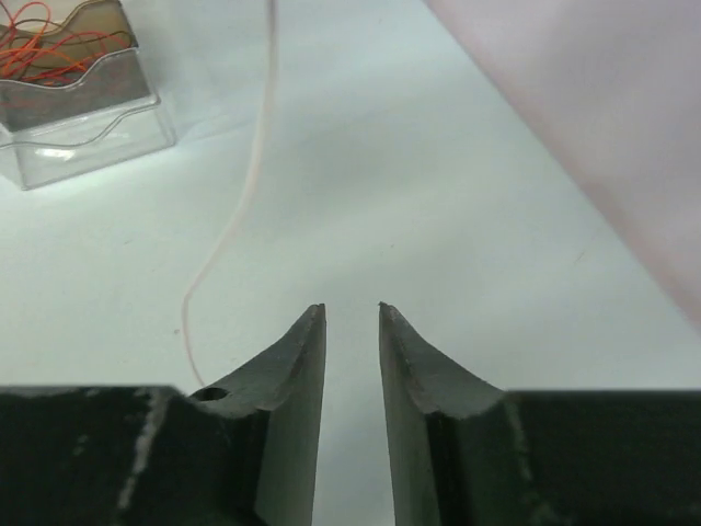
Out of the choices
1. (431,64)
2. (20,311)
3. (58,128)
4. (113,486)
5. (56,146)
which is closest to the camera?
(113,486)

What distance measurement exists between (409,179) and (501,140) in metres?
0.131

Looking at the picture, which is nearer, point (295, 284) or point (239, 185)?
point (295, 284)

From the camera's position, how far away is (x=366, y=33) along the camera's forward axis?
564mm

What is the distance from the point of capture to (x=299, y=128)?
48.6 cm

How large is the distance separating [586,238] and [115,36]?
54.5 centimetres

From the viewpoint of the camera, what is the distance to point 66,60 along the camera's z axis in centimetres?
42.6

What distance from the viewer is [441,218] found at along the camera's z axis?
454 millimetres

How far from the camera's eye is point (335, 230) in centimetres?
43.6

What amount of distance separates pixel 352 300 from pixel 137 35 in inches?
17.03

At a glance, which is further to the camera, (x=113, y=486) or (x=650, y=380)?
(x=650, y=380)

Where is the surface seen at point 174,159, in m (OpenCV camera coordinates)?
(-0.193, -0.113, 0.454)

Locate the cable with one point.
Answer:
[256, 160]

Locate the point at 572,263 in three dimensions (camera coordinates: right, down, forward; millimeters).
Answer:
(227, -2, 446)

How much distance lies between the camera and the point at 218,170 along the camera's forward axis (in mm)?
453

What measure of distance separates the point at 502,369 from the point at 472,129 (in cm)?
28.4

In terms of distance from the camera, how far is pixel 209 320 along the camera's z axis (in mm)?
385

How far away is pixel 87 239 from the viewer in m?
0.407
